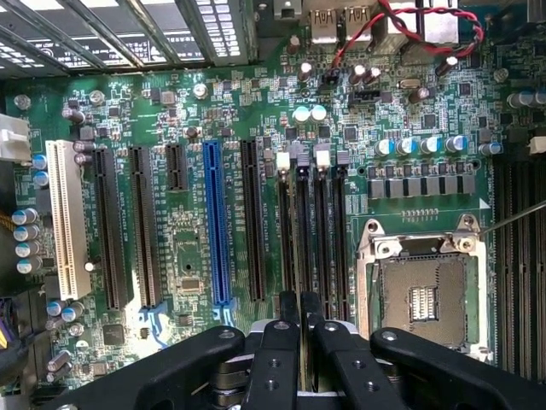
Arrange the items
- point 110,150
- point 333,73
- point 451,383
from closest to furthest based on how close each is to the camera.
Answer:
1. point 451,383
2. point 333,73
3. point 110,150

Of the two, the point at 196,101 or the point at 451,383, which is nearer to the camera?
the point at 451,383

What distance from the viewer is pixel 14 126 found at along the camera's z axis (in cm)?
17.8

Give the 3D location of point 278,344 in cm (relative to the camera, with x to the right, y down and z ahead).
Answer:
(0.2, 4.0, 9.9)

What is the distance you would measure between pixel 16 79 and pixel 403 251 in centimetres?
24.1

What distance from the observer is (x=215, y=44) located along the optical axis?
16.1 cm

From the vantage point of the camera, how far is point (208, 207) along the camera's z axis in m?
0.19

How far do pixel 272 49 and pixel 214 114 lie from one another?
0.161 ft

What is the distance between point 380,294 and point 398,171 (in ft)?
0.24

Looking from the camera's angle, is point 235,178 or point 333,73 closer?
point 333,73

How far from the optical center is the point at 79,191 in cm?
18.8

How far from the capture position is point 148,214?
0.622 feet

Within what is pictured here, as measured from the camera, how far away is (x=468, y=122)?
192 mm

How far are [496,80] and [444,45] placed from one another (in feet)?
0.17

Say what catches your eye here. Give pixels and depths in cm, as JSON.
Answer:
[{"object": "empty processor socket", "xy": [422, 295], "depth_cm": 19.6}]

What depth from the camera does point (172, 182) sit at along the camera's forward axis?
0.19 metres

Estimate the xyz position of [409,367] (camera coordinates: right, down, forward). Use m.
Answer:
(0.039, 0.045, 0.095)

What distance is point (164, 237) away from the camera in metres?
0.20
